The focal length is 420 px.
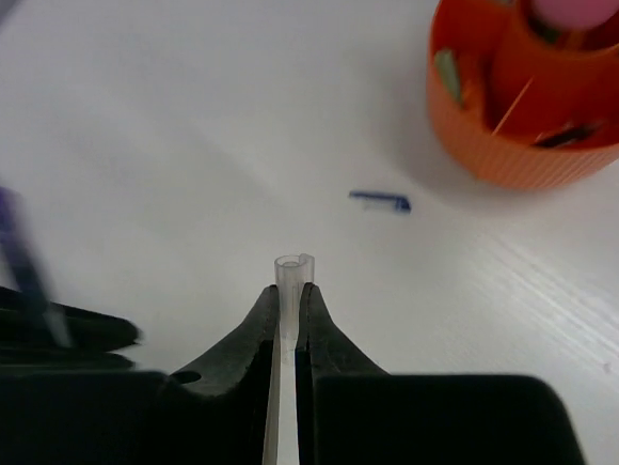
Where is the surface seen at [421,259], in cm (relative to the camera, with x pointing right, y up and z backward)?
(8.5, -2.1, -32.3)

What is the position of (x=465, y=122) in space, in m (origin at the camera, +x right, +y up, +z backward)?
(0.090, 0.063, -0.245)

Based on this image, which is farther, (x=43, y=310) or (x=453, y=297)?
(x=453, y=297)

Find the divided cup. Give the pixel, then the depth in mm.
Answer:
(520, 164), 255 mm

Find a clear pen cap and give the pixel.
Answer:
[294, 276]

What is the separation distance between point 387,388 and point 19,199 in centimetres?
47.8

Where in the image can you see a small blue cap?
(403, 203)

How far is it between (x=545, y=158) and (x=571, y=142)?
29 mm

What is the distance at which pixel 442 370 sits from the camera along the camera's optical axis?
304 millimetres

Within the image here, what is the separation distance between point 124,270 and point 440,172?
0.923 ft

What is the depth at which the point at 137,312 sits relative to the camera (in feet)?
1.18

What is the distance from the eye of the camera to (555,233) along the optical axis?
12.10 inches

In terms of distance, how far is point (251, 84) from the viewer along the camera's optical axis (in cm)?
38.3

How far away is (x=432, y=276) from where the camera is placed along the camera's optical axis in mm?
318

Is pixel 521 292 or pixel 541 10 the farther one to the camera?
pixel 521 292

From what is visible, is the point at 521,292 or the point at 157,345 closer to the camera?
the point at 521,292

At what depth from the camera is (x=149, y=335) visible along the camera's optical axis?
1.163 feet

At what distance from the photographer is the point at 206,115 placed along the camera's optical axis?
0.39 m

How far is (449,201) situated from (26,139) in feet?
1.35

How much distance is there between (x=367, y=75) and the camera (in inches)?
14.25
